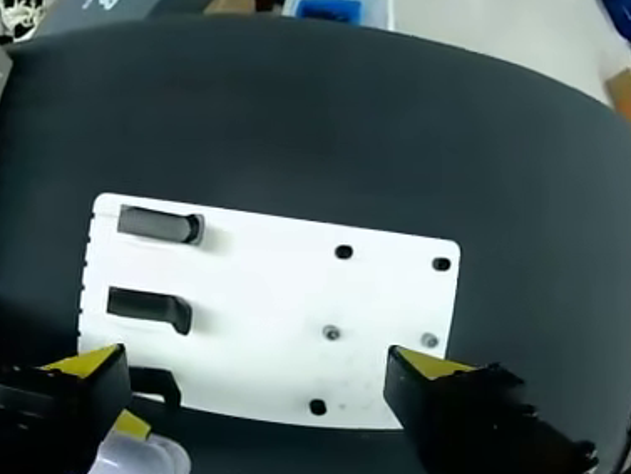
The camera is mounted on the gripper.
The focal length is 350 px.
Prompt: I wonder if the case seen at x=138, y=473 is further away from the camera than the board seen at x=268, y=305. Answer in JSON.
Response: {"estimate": false}

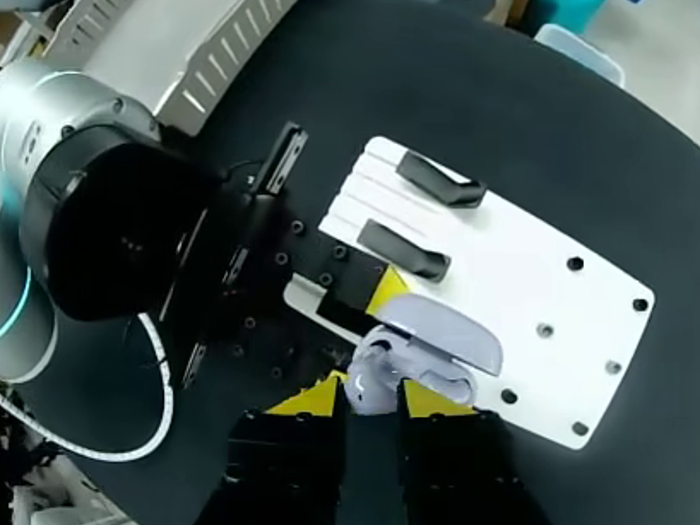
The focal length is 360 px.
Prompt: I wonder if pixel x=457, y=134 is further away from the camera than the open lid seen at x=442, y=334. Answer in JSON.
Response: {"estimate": true}

